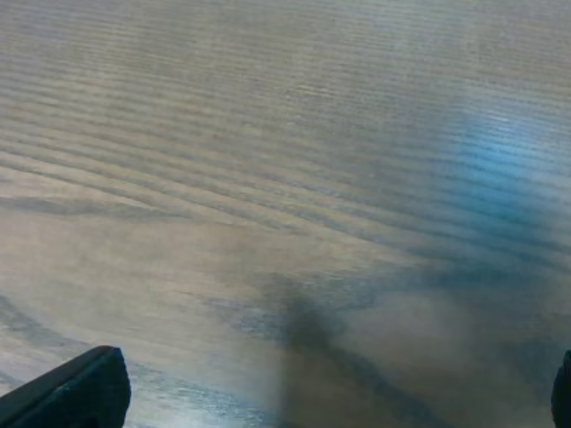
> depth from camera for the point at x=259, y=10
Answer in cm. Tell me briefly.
From the viewpoint of this photo, the point at x=259, y=10 is 26.5 cm away.
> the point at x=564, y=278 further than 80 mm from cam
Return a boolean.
true
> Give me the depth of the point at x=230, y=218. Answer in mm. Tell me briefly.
In this image, the depth of the point at x=230, y=218 is roughly 211 mm.
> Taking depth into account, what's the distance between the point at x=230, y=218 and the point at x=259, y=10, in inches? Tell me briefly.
Between the point at x=230, y=218 and the point at x=259, y=10, the distance is 5.1 in.
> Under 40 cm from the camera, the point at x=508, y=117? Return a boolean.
true
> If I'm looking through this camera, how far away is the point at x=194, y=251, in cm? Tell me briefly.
Along the camera's viewing axis, the point at x=194, y=251 is 20.7 cm out.
